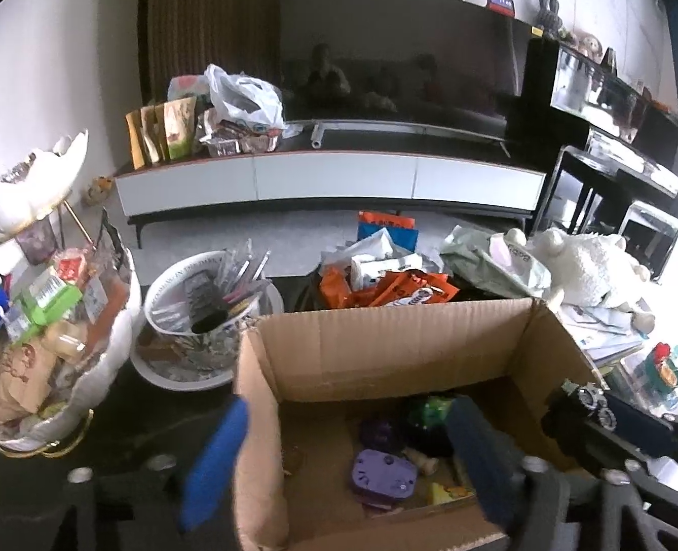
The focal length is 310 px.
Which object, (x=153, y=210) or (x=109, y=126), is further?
(x=109, y=126)

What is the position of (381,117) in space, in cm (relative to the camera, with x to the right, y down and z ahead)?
(19.1, -74.7, 133.0)

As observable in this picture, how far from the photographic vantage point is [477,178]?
122.4cm

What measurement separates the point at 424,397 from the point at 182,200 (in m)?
1.287

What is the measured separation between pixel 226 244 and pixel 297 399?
1183 mm

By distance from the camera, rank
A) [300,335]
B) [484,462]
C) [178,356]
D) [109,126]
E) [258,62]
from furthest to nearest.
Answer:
[109,126] → [258,62] → [178,356] → [300,335] → [484,462]

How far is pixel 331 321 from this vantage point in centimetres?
19.1

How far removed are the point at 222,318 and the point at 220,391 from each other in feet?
0.303

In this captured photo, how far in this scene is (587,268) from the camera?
33.9 centimetres

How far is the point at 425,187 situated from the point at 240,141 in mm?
767

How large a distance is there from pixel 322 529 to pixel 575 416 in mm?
205

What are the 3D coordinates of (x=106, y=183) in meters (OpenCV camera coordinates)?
(-1.942, -0.849, 2.016)

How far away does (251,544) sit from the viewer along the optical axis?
0.088 meters

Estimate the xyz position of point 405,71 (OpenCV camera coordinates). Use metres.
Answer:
(0.288, -0.946, 1.188)

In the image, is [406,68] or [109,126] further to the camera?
[109,126]

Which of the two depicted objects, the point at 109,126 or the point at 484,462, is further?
the point at 109,126

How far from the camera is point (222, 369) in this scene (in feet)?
1.027

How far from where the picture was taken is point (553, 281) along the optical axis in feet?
1.221

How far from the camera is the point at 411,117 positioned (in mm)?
1331

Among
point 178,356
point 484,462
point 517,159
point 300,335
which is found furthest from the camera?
point 517,159

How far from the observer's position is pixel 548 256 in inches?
15.09

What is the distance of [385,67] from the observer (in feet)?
3.854

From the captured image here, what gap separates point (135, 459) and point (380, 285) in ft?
1.002
